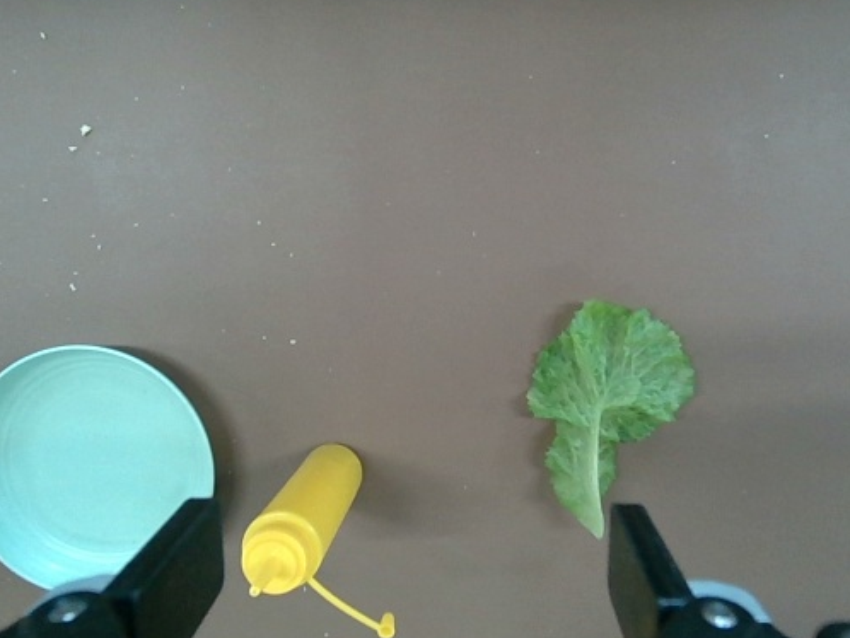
Does the end effector have to travel left to line up with the leaf at (608, 400)?
Answer: no
What's the along-axis gap between the gripper tips and the leaf at (608, 400)? No need to be exact.
Answer: 32 centimetres
